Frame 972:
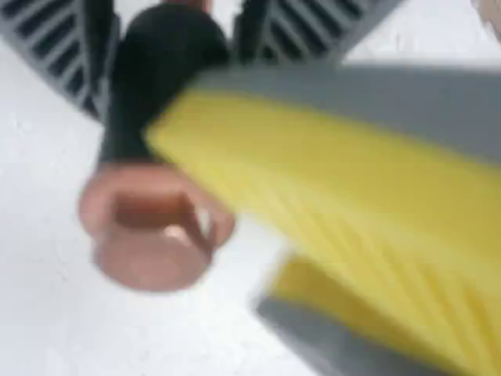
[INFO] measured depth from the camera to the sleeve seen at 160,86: 3.0 inches.
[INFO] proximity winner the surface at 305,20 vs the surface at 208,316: The surface at 305,20.
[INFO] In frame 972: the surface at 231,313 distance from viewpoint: 9.0 inches.
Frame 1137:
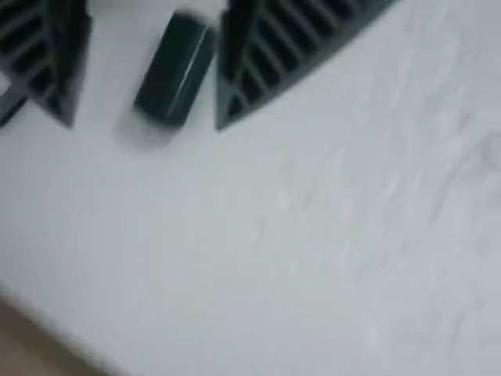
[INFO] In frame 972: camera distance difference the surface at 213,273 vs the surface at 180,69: 6.4 inches.
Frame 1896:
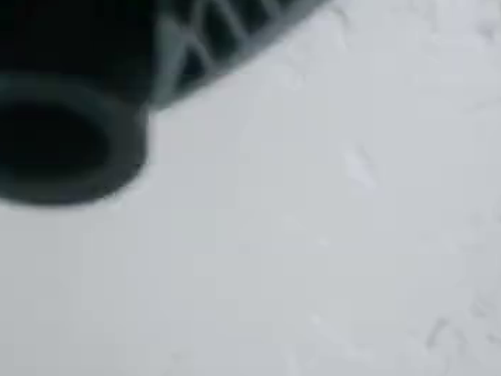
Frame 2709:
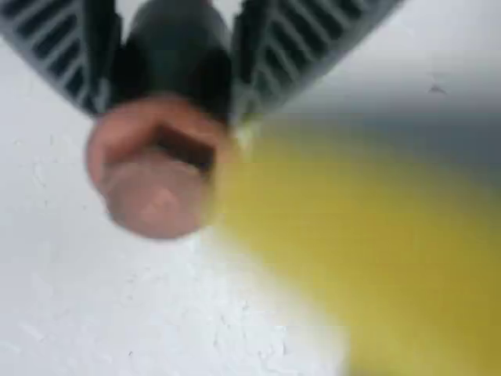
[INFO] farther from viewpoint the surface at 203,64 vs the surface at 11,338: The surface at 11,338.
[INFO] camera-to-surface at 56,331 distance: 8.7 inches.
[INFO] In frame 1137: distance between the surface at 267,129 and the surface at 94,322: 7.0 inches.
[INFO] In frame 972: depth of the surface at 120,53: 3.4 inches.
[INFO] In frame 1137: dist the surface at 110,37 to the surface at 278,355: 9.7 inches.
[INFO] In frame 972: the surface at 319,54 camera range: 2.9 inches.
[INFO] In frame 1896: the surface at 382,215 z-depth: 10.3 inches.
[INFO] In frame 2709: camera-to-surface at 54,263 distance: 9.7 inches.
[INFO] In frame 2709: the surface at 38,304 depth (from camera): 9.1 inches.
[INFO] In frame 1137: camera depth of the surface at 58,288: 9.6 inches.
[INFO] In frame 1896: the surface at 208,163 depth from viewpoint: 10.1 inches.
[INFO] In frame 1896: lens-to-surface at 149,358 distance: 9.6 inches.
